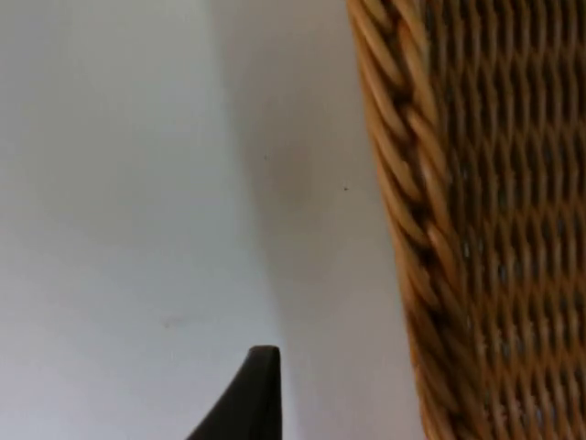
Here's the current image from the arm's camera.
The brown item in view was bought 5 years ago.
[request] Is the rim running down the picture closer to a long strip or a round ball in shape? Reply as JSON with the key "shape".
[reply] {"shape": "long strip"}
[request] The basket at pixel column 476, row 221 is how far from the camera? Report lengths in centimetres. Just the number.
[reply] 19.1
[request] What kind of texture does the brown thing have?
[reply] Woven, with a braided edge
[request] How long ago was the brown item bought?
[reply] 5 years ago
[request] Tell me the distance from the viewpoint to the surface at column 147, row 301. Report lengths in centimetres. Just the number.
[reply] 18.6
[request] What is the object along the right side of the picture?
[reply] It looks like a brown wicker basket.
